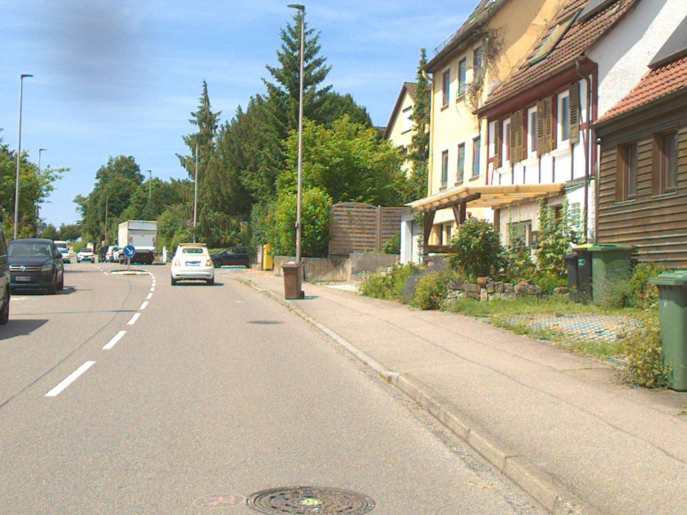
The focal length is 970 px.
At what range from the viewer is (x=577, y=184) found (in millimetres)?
20837

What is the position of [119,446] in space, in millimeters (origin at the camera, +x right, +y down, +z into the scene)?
(-1697, 1370, 7255)

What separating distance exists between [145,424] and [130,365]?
409cm

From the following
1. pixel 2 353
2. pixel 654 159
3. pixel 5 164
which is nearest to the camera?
pixel 2 353

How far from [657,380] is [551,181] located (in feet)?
41.2

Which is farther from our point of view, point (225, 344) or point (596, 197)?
point (596, 197)

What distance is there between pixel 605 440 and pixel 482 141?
69.2ft

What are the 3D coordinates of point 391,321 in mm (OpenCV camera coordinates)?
(846, 1095, 17514)

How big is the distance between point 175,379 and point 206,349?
3.27 meters

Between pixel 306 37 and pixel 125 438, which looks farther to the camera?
pixel 306 37

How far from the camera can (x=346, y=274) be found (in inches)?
1440

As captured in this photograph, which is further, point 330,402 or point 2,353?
point 2,353

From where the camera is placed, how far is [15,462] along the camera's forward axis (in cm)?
669

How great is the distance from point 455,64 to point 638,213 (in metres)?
13.6

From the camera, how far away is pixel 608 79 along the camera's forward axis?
66.6 ft

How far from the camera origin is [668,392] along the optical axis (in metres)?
9.12

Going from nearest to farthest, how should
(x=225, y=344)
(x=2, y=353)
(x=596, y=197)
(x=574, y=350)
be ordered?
(x=574, y=350), (x=2, y=353), (x=225, y=344), (x=596, y=197)

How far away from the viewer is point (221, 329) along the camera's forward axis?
1743cm

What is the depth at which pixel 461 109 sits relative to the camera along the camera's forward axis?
29.8m

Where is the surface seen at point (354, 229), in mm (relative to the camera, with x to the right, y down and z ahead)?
(420, -1000, 37208)

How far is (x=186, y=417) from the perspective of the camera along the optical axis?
853 cm

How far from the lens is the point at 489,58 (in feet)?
89.5

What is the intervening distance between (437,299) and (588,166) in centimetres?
415
